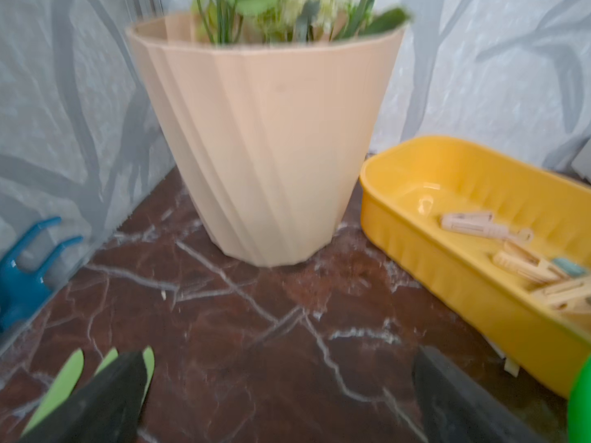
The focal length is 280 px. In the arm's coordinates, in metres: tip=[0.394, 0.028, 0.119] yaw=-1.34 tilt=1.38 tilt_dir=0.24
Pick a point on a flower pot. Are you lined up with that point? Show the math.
Flower pot: at (267, 115)
Where the gripper would land if lowered vertically: below the image
Offset right in the image: about -0.005 m
Offset up in the image: about 0.104 m
Image right, in the arm's axes = (cos(yaw), sin(yaw)) = (cos(-1.34), sin(-1.34)) = (0.229, -0.973)
Image up, in the arm's axes = (-sin(yaw), cos(yaw)) = (0.973, 0.229)
Move = offset right * image right + offset up * image up = -0.005 * (0.229, -0.973) + 0.104 * (0.973, 0.229) = (0.100, 0.029) m
Target = tip + move = (0.394, 0.028) + (0.100, 0.029) = (0.494, 0.057) m
Distance to move = sqrt(0.100^2 + 0.029^2) = 0.104 m
Lined up (within 0.02 m)? 0.104 >= 0.02, so no
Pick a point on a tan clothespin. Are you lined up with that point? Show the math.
Tan clothespin: at (474, 224)
Where the gripper would land if lowered vertically: below the image
Offset right in the image: about 0.200 m
Offset up in the image: about 0.171 m
Image right, in the arm's axes = (cos(yaw), sin(yaw)) = (cos(-1.34), sin(-1.34)) = (0.229, -0.973)
Image up, in the arm's axes = (-sin(yaw), cos(yaw)) = (0.973, 0.229)
Move = offset right * image right + offset up * image up = 0.200 * (0.229, -0.973) + 0.171 * (0.973, 0.229) = (0.212, -0.155) m
Target = tip + move = (0.394, 0.028) + (0.212, -0.155) = (0.606, -0.127) m
Distance to move = sqrt(0.212^2 + (-0.155)^2) = 0.263 m
Lined up (within 0.02 m)? 0.263 >= 0.02, so no
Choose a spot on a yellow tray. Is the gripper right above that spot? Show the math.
Yellow tray: at (433, 176)
Where the gripper would land if lowered vertically: below the image
Offset right in the image: about 0.190 m
Offset up in the image: about 0.247 m
Image right, in the arm's axes = (cos(yaw), sin(yaw)) = (cos(-1.34), sin(-1.34)) = (0.229, -0.973)
Image up, in the arm's axes = (-sin(yaw), cos(yaw)) = (0.973, 0.229)
Move = offset right * image right + offset up * image up = 0.190 * (0.229, -0.973) + 0.247 * (0.973, 0.229) = (0.284, -0.128) m
Target = tip + move = (0.394, 0.028) + (0.284, -0.128) = (0.678, -0.100) m
Distance to move = sqrt(0.284^2 + (-0.128)^2) = 0.312 m
Lined up (within 0.02 m)? 0.312 >= 0.02, so no
